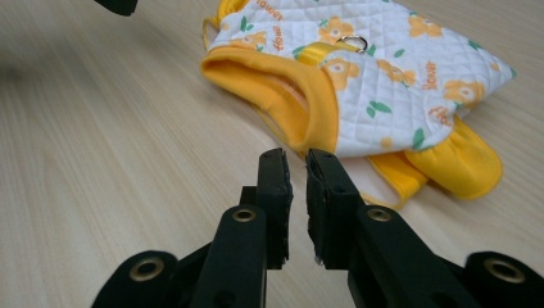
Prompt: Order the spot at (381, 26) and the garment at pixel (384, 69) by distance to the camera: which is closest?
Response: The garment at pixel (384, 69).

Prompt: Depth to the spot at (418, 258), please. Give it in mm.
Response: 56mm.

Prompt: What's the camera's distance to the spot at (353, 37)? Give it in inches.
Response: 8.8in.

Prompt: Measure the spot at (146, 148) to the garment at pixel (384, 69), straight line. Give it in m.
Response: 0.173m.

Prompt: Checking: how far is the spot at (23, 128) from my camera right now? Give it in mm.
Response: 210mm.

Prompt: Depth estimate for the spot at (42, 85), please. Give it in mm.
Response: 236mm.

